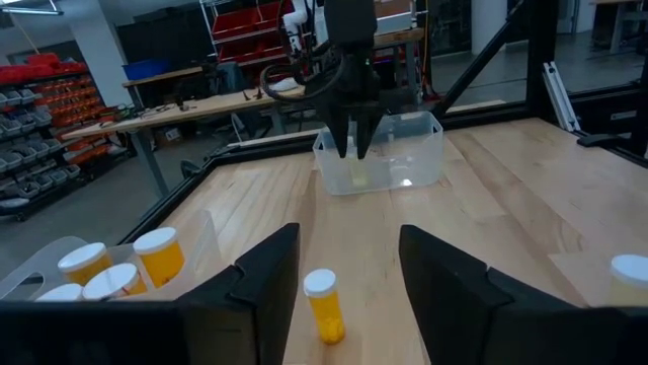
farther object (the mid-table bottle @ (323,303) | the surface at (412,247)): mid-table bottle @ (323,303)
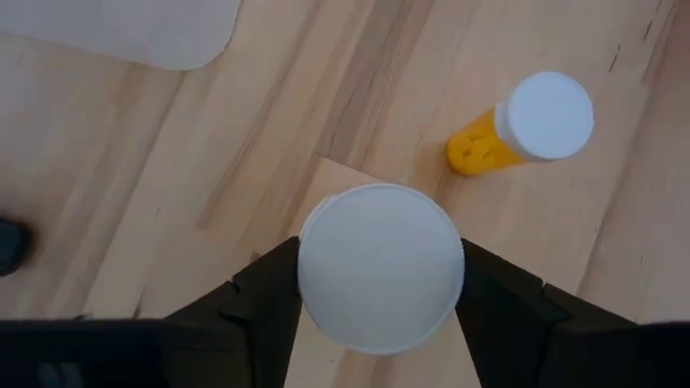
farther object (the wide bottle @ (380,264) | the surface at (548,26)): surface at (548,26)
